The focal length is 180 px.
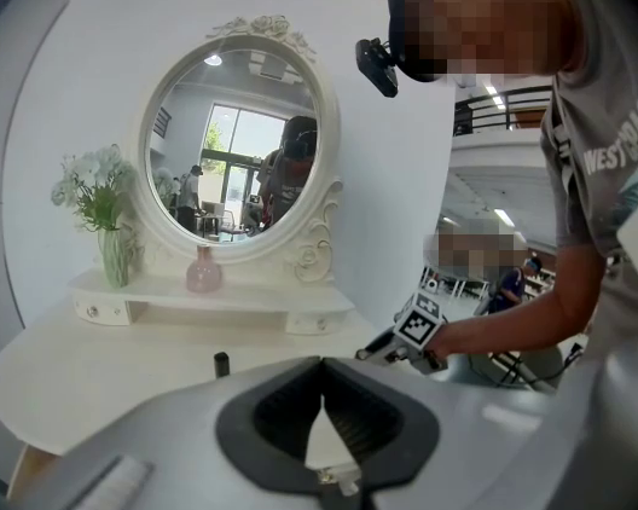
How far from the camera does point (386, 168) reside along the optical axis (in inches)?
23.87

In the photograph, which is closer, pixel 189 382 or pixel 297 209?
pixel 189 382

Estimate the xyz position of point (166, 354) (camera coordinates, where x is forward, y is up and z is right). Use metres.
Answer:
(0.271, -0.198, -0.309)

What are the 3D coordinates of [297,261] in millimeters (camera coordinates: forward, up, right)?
(523, -19, -61)

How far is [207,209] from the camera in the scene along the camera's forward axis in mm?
434

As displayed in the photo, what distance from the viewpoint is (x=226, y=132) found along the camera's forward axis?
1.321 feet

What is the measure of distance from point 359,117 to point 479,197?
14.062 feet

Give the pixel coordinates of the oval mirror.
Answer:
(241, 150)

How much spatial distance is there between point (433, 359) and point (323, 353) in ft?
0.82

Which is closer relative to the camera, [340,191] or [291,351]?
[291,351]

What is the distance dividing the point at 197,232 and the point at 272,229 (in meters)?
0.20

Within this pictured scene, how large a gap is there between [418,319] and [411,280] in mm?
622

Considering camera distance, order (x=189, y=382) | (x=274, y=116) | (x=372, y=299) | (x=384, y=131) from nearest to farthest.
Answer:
1. (x=189, y=382)
2. (x=274, y=116)
3. (x=384, y=131)
4. (x=372, y=299)

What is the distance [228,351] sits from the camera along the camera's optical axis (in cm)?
34.2

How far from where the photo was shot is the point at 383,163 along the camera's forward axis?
598mm

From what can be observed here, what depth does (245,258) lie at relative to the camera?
46.4 centimetres

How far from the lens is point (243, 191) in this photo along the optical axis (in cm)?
46.0

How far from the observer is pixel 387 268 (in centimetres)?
74.1
